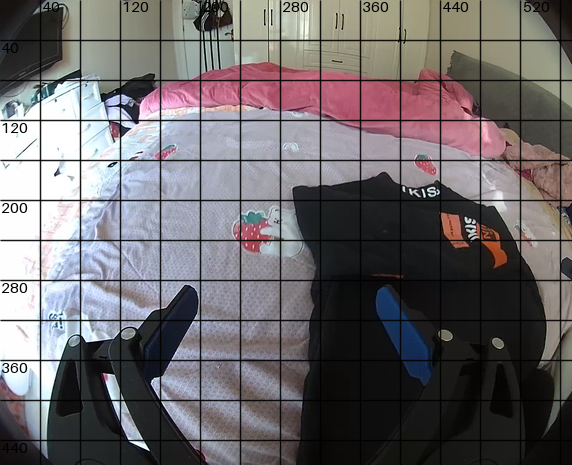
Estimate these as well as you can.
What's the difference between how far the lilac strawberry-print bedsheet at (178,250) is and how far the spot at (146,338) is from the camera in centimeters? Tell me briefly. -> 18.2 cm, approximately.
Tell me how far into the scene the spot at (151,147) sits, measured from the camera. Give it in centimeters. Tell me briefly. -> 44.0 cm.
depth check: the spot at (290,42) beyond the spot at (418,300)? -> Yes.
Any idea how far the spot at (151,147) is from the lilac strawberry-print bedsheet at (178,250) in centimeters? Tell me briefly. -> About 35.7 cm apart.
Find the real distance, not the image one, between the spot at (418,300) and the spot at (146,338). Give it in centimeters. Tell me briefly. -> About 23.8 cm, straight-line.
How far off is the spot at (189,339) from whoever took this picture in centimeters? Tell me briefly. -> Looks like 16.9 cm.
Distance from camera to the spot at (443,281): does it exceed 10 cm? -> Yes.
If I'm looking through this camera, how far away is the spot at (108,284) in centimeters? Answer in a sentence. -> The camera is 19.8 cm from the spot at (108,284).
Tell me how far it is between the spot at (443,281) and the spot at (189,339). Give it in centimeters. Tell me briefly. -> Roughly 28.3 cm.
